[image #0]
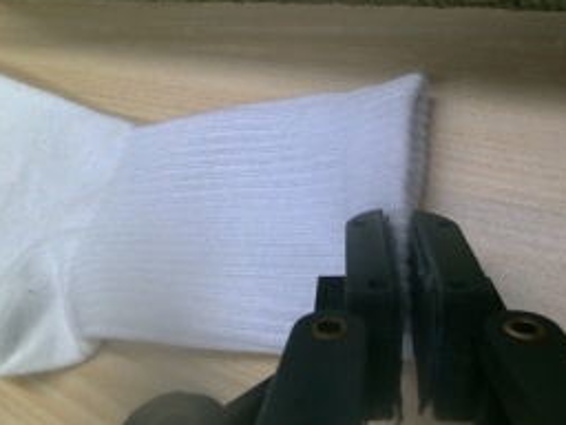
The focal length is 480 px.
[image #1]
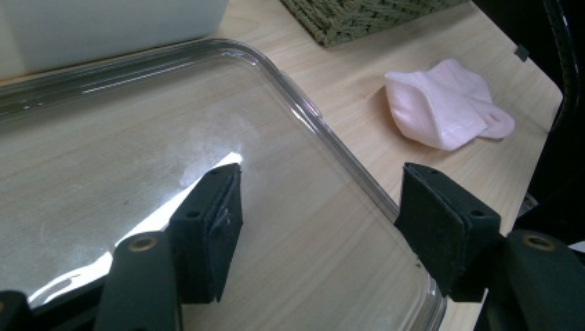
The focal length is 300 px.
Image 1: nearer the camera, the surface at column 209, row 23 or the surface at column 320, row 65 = The surface at column 209, row 23.
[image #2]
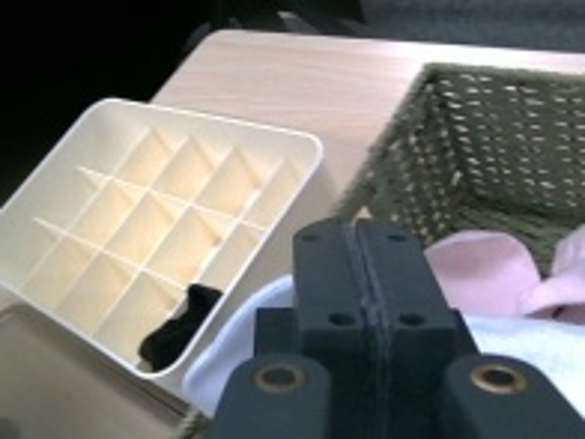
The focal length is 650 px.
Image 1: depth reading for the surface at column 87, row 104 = 13 centimetres.
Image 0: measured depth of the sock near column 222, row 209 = 14 centimetres.
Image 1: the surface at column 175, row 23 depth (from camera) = 16 centimetres.
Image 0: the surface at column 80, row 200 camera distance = 18 centimetres.
